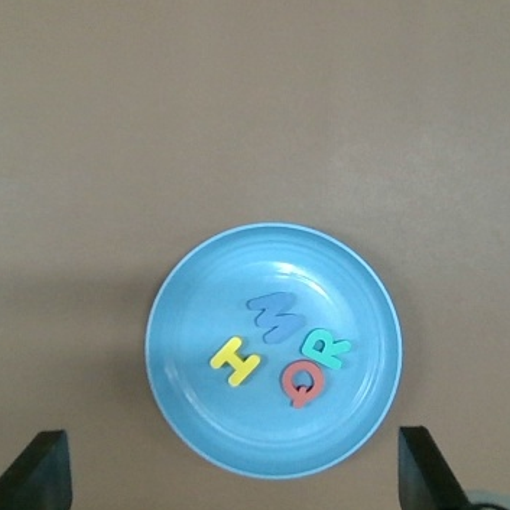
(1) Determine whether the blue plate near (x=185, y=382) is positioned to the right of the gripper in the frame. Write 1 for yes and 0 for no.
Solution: 0
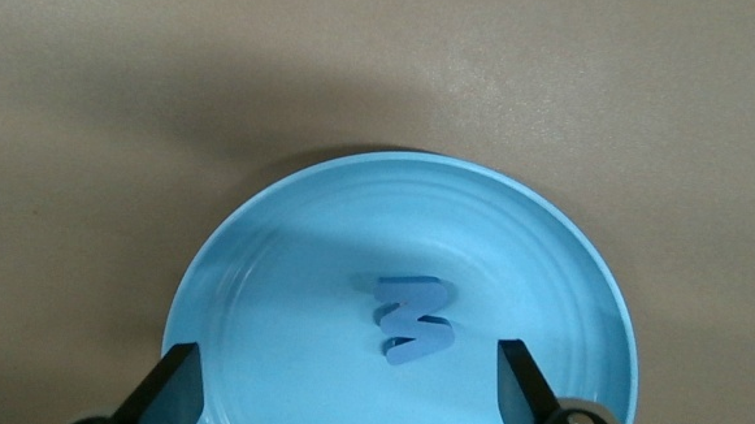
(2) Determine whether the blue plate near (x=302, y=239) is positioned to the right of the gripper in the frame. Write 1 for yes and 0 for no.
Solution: 0
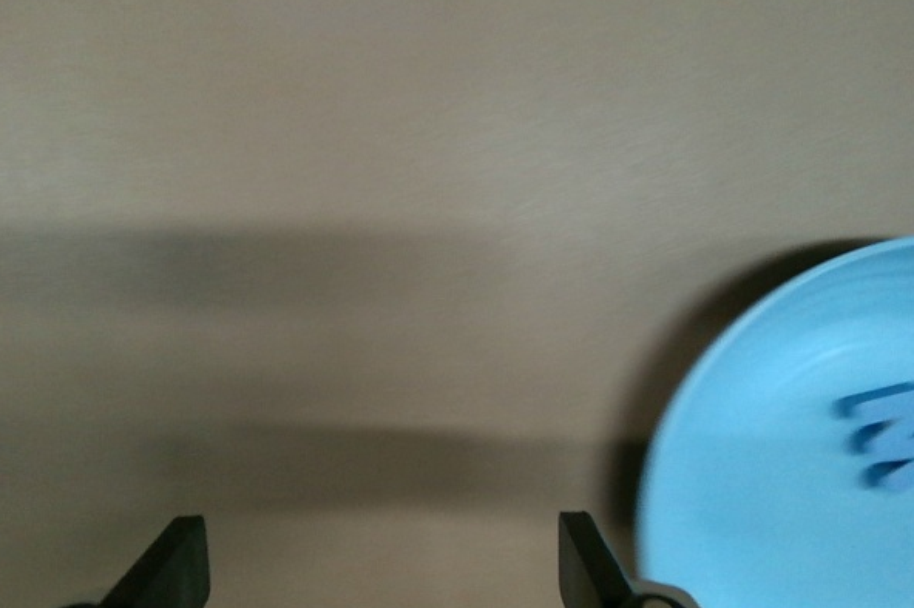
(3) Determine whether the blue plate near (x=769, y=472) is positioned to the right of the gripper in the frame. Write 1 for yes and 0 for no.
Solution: 1
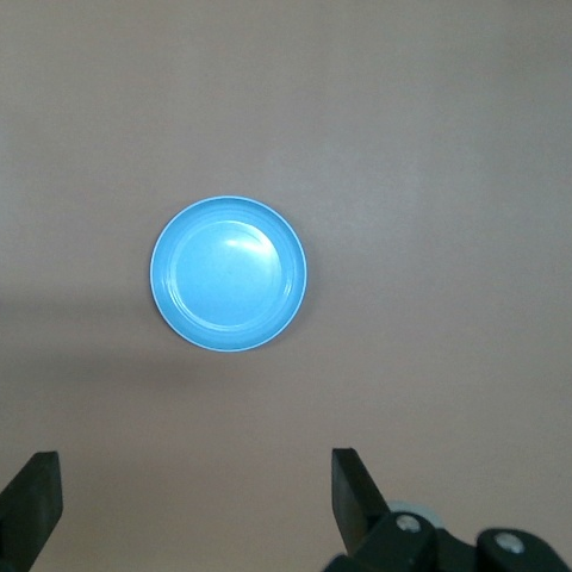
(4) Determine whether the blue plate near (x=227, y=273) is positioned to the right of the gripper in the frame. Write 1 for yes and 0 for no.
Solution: 1
